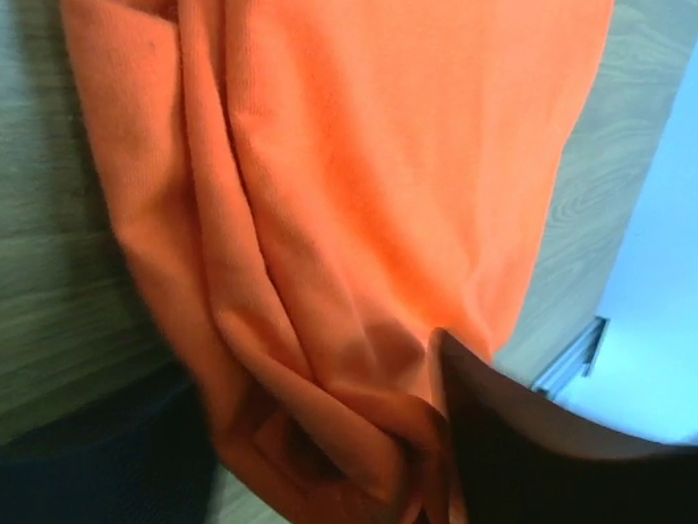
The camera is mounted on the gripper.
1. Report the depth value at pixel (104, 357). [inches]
5 in
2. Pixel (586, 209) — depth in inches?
17 in
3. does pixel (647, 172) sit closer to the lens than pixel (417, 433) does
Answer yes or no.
No
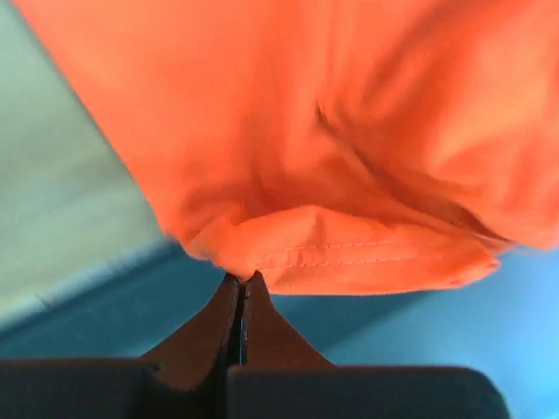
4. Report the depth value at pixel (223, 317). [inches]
4 in
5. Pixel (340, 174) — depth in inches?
7 in
